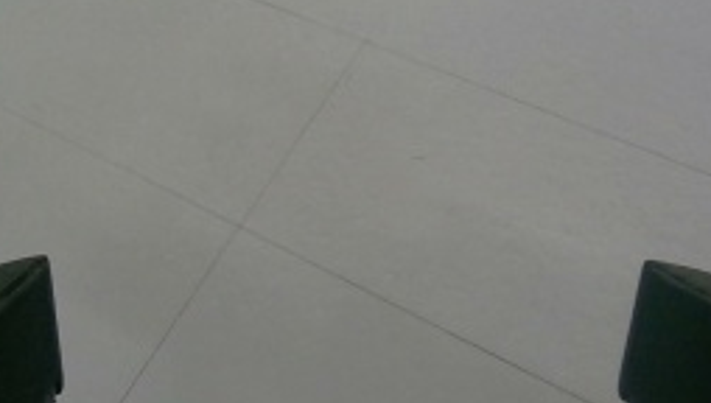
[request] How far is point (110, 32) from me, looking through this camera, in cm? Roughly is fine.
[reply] 24 cm
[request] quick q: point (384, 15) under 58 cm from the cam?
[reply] Yep
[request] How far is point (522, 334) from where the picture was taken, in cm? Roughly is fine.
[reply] 19 cm
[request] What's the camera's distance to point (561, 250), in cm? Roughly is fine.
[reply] 21 cm
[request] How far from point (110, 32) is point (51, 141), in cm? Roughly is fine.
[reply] 6 cm
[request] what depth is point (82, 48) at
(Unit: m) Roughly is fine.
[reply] 0.24 m
